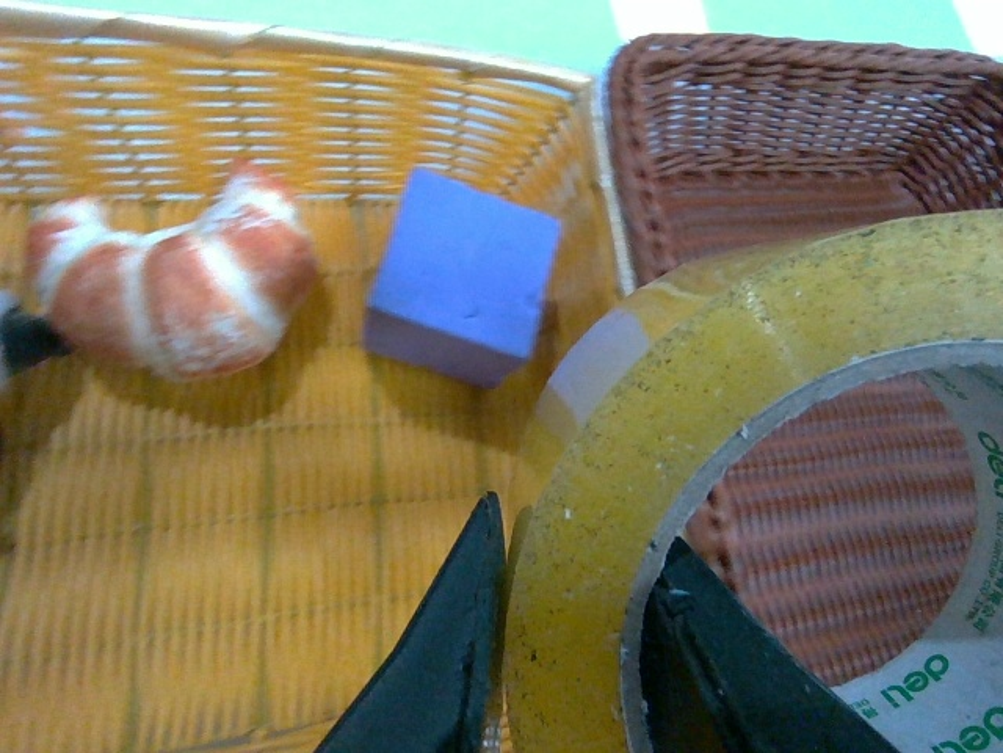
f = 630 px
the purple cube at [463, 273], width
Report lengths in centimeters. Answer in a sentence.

The width across the purple cube at [463, 273] works out to 6.0 cm.

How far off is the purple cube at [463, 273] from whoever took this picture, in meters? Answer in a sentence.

Measured from the camera, the purple cube at [463, 273] is 0.226 m away.

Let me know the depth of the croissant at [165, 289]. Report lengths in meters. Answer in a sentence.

The croissant at [165, 289] is at a depth of 0.210 m.

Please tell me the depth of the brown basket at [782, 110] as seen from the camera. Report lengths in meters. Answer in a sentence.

Along the camera's viewing axis, the brown basket at [782, 110] is 0.319 m out.

